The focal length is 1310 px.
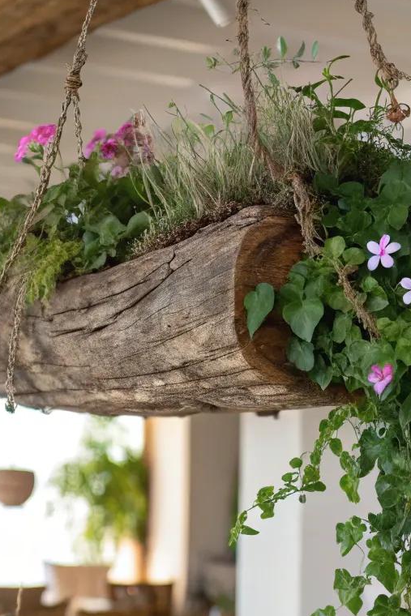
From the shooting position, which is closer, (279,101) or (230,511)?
(279,101)

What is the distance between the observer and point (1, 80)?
4144 mm

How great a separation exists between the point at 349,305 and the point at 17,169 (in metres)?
4.11

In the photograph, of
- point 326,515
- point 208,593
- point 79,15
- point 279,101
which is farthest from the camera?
point 208,593

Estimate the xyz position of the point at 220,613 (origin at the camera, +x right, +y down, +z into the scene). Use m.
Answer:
(0.09, 2.00, 8.47)

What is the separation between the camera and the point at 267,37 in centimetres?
378

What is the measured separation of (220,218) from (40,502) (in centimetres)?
1102

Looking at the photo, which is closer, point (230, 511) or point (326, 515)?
point (326, 515)

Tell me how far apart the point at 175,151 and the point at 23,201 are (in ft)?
1.56

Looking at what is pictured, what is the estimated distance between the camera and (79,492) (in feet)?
38.8

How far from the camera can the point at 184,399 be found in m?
1.54

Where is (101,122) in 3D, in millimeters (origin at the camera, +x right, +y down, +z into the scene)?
(-369, -657, 4761)

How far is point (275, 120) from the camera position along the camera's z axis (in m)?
1.54

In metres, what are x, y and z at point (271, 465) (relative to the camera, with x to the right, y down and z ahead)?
(0.29, 0.69, 5.70)

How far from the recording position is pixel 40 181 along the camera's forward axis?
5.41ft

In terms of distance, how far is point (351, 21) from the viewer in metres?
3.58

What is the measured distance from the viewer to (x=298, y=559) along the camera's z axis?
17.9 feet

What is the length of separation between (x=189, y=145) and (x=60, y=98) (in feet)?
9.26

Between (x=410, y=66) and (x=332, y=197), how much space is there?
9.24ft

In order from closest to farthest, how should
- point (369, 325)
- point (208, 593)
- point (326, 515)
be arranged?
1. point (369, 325)
2. point (326, 515)
3. point (208, 593)

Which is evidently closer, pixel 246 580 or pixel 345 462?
pixel 345 462

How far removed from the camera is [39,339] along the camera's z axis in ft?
5.77

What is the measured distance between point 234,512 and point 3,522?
249cm
